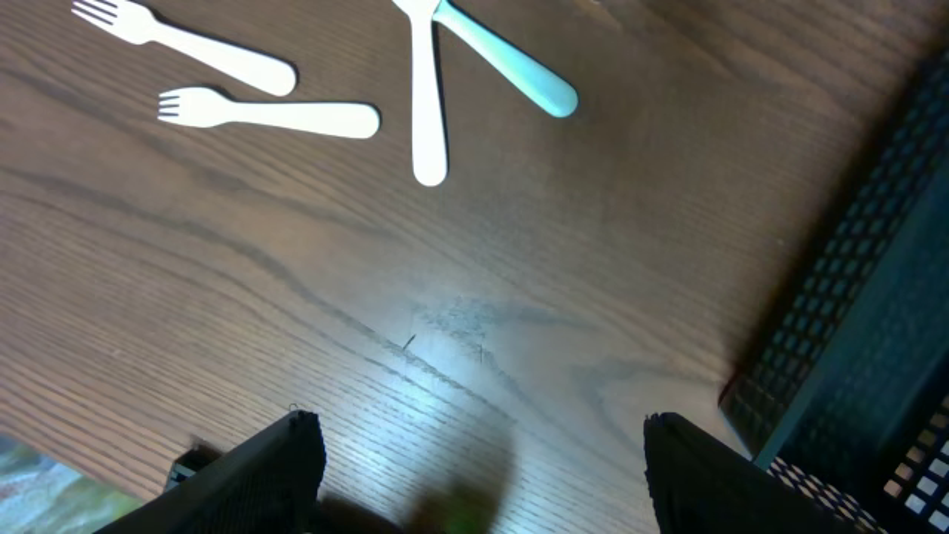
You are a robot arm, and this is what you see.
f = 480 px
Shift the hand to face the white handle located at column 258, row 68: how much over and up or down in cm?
Left 15.0 cm, up 5.0 cm.

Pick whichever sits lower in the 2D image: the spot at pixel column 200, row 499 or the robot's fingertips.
The spot at pixel column 200, row 499.

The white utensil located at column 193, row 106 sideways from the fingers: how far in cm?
Left 19.9 cm.

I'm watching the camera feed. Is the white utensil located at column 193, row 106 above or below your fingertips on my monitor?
Above.

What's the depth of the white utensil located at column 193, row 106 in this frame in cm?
About 33.4 cm.

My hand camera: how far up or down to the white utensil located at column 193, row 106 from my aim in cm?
Up 2.7 cm.

